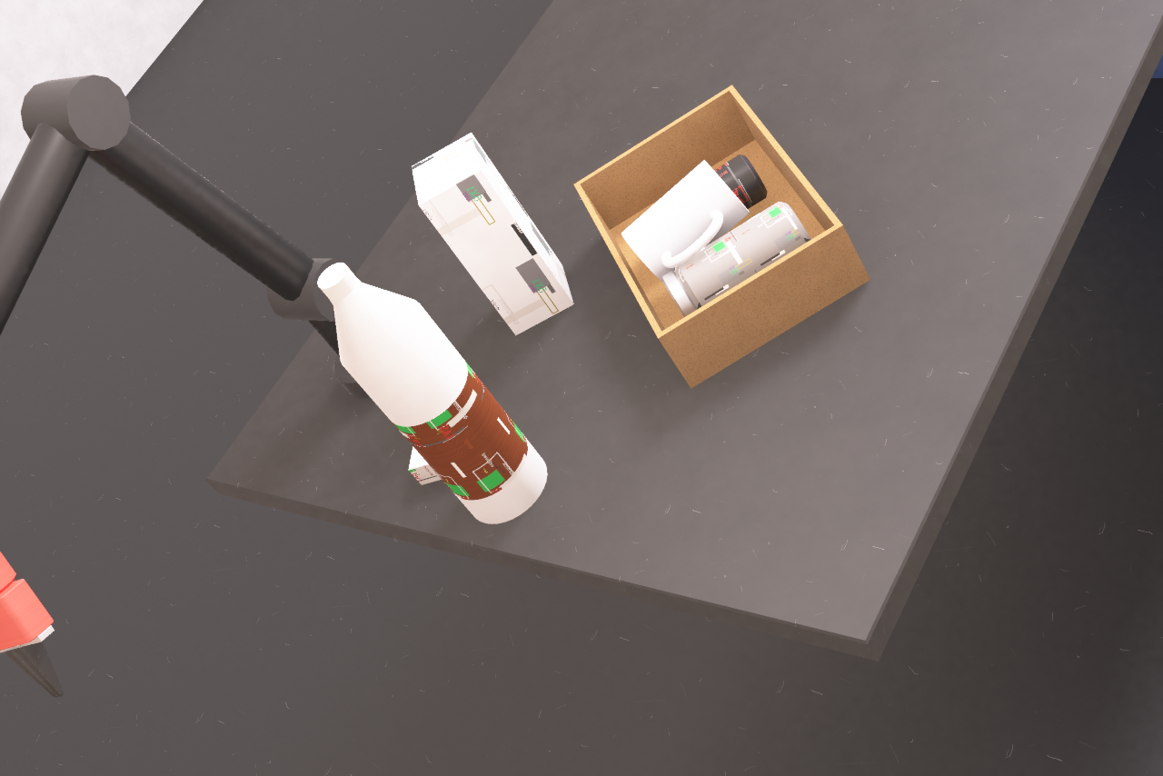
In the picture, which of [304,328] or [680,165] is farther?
[304,328]

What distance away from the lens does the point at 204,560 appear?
302.9cm

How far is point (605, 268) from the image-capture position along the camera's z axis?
5.558ft

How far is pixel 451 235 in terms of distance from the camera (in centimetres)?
159.4

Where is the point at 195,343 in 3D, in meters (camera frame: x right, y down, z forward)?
(-0.883, -0.103, 3.573)

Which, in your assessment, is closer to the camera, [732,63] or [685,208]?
[685,208]

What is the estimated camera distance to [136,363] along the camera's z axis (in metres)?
3.640

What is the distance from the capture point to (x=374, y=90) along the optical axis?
3960 millimetres

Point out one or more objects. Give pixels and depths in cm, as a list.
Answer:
- bottle [433, 398]: 139.6 cm
- mug [684, 221]: 153.0 cm

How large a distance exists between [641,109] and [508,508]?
59.5 cm

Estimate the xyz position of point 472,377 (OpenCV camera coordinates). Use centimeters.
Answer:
(-10.1, -1.0, 143.4)

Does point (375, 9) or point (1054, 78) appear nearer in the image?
point (1054, 78)

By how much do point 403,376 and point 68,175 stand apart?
366 mm

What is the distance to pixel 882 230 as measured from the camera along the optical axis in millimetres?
1524

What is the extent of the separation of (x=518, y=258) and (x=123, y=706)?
5.330 ft

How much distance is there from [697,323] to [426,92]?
2.504 metres

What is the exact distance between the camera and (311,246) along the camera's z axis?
3608 millimetres

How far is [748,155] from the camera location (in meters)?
1.699
